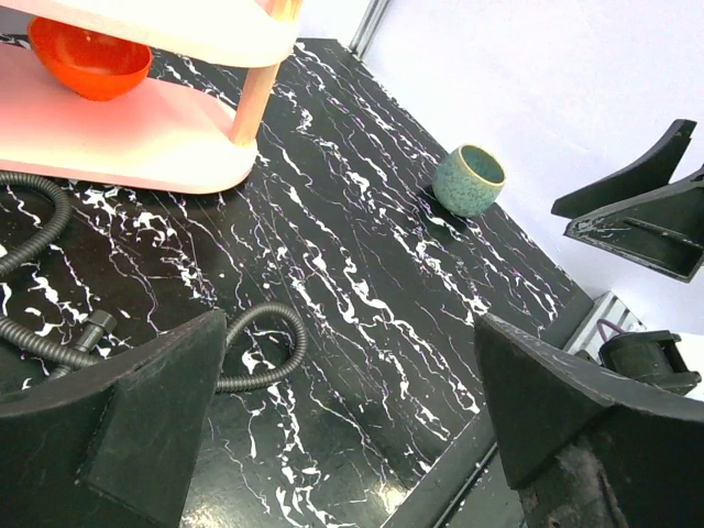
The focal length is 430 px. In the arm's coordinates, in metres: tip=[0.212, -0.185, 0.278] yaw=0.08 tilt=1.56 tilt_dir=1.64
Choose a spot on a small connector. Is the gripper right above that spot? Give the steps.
Small connector: pixel (95, 327)
Spot straight below the gripper: (210, 487)
Error right in the image: about -0.122 m
Error up in the image: about 0.112 m
Image right, in the arm's axes = (cos(yaw), sin(yaw)) = (cos(0.08), sin(0.08)) = (0.997, 0.080)
Image up, in the arm's axes = (-sin(yaw), cos(yaw)) = (-0.080, 0.997)
Move = error right * image right + error up * image up = -0.122 * (0.997, 0.080) + 0.112 * (-0.080, 0.997) = (-0.131, 0.102) m
Target = tip + move = (0.212, -0.185) + (-0.131, 0.102) = (0.081, -0.083) m
Length of the move = sqrt((-0.131)^2 + 0.102^2) = 0.166 m
Lined up (within 0.02 m)? 0.166 >= 0.02, so no
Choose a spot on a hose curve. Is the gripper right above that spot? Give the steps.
Hose curve: pixel (299, 340)
Spot straight below the gripper: (210, 487)
Error right in the image: about 0.060 m
Error up in the image: about 0.145 m
Image right, in the arm's axes = (cos(yaw), sin(yaw)) = (cos(0.08), sin(0.08)) = (0.997, 0.080)
Image up, in the arm's axes = (-sin(yaw), cos(yaw)) = (-0.080, 0.997)
Move = error right * image right + error up * image up = 0.060 * (0.997, 0.080) + 0.145 * (-0.080, 0.997) = (0.048, 0.149) m
Target = tip + move = (0.212, -0.185) + (0.048, 0.149) = (0.260, -0.036) m
Length of the move = sqrt(0.048^2 + 0.149^2) = 0.157 m
Lined up (within 0.02 m)? 0.157 >= 0.02, so no
